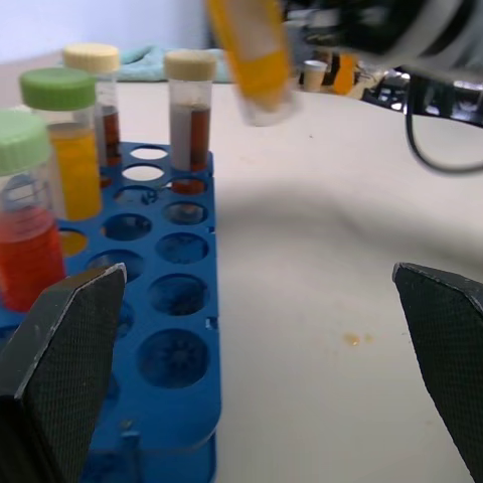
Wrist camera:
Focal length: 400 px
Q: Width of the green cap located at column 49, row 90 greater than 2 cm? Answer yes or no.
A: Yes
